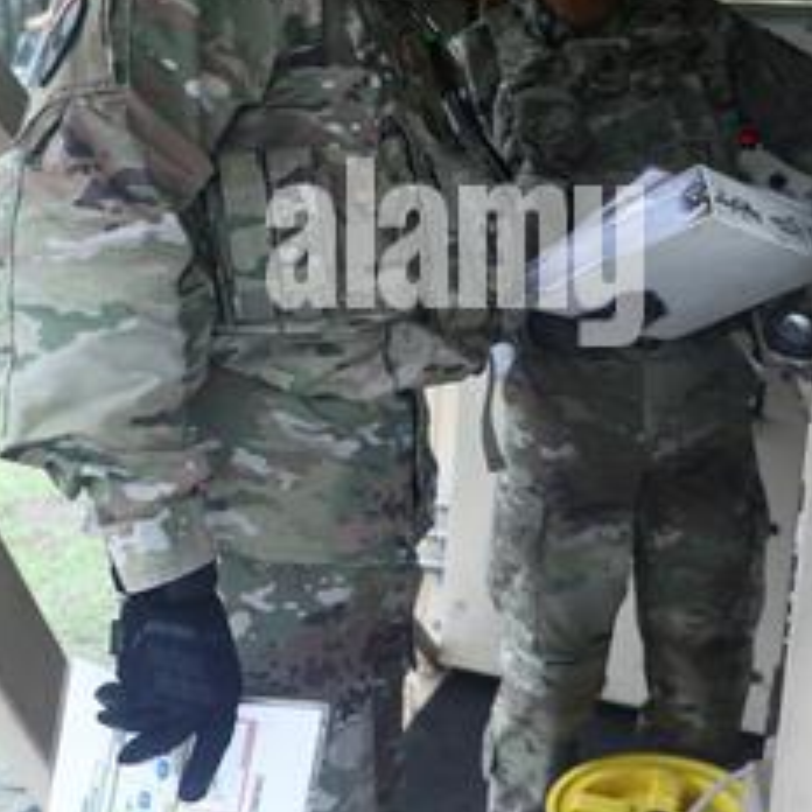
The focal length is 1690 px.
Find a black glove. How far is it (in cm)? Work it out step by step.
Position in the image: (176, 677)
Edge pixels: (173, 582), (183, 799)
Span in the image = √((183 − 173)² + (799 − 582)²) = 217 px
True span ≈ 21.5 cm
Distance from the camera = focal length × true span / span in the image = 1690 × 21.5 / 217 = 167.4 cm
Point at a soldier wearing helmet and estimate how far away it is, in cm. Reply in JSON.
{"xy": [187, 243], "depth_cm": 164.9}
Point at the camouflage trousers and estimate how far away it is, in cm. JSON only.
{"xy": [348, 792], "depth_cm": 187.0}
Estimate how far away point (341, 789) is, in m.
1.861
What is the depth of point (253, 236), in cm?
175.5
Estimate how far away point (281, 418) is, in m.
1.847
